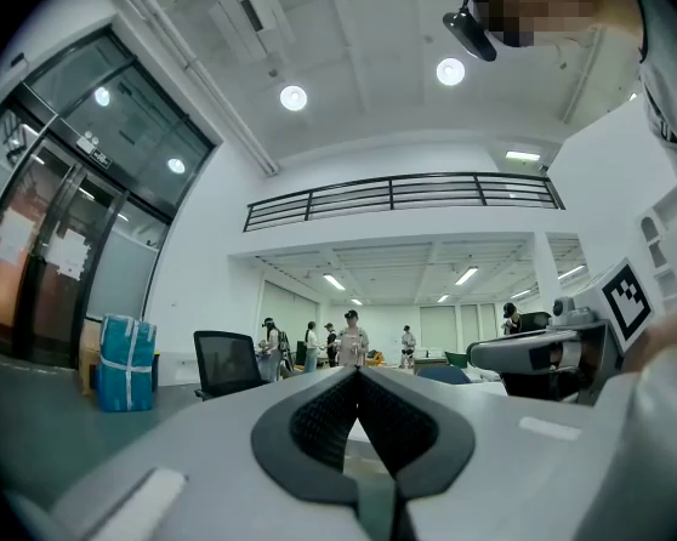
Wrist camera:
[request] Depth-wise, the spot at [367, 268] or the spot at [383, 324]: which comes first?
[reply] the spot at [367, 268]
[request] What's the depth to the spot at [444, 320]?
[reply] 517 cm
[request] The spot at [197, 301] is how far from the camera?
[reply] 265 cm
